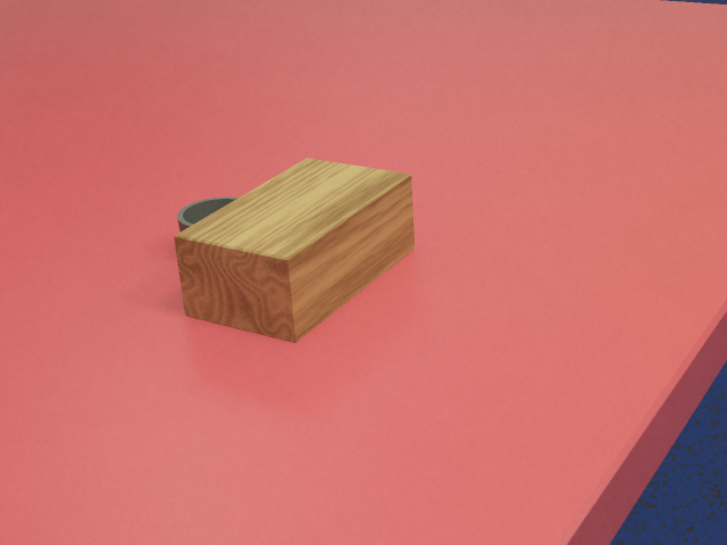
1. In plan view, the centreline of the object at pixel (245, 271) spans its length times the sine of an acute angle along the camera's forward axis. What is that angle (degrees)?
About 59°
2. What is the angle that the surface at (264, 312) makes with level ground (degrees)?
About 90°
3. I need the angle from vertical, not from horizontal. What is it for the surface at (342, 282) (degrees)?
About 0°
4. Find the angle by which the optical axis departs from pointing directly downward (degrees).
About 65°
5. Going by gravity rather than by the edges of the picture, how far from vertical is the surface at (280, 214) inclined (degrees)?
About 90°
